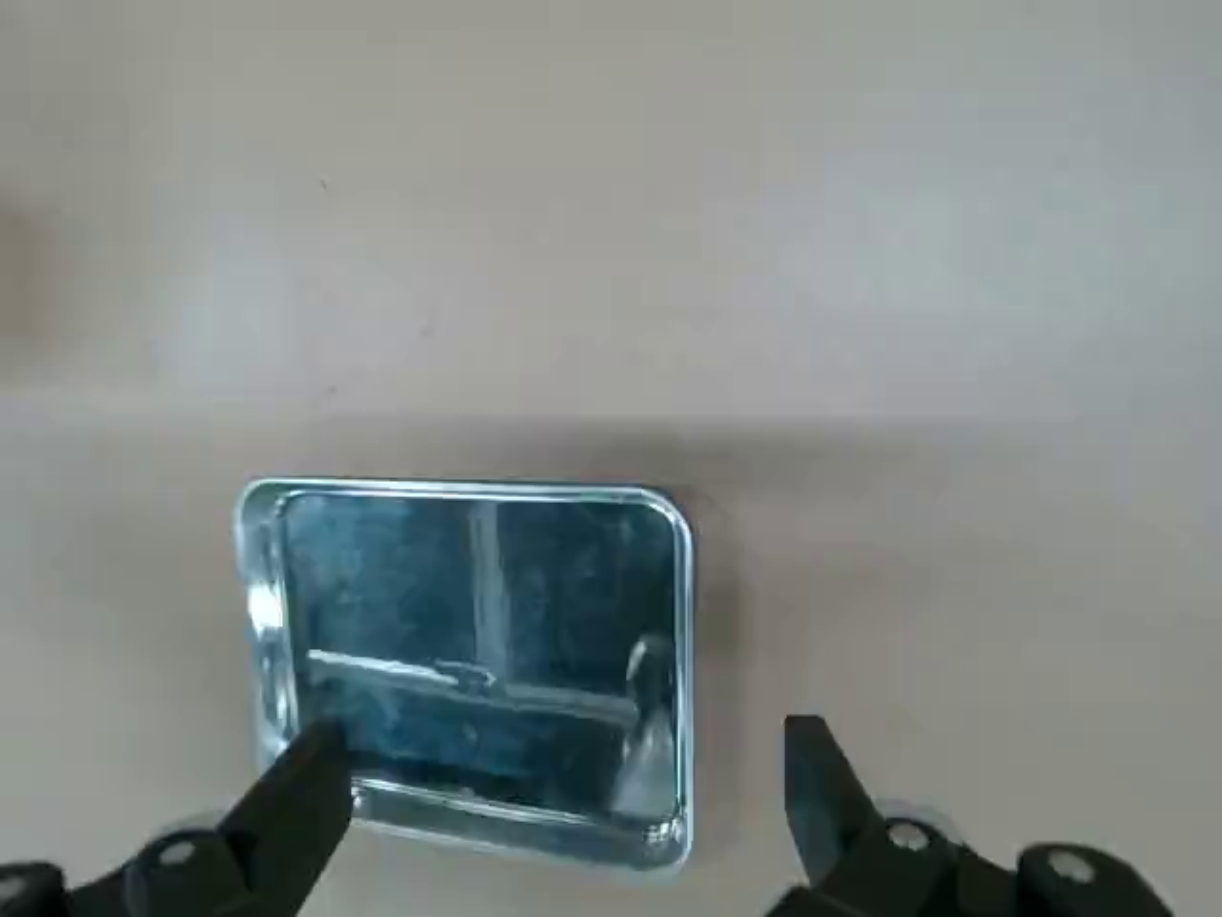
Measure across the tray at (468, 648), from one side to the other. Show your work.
Actual size ≈ 20.5 cm
Opposite edges: (461, 839), (469, 481)
Apparent size = √((469 − 461)² + (839 − 481)²) = 358 px
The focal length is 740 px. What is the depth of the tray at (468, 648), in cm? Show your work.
Distance from the camera = focal length × actual size / apparent size = 740 × 20.5 / 358 = 42.4 cm
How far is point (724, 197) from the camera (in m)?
0.347
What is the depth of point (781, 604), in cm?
36.8
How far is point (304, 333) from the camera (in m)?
0.422
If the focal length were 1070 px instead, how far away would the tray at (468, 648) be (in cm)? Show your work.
Distance from the camera = focal length × actual size / apparent size = 1070 × 20.5 / 358 = 61.3 cm
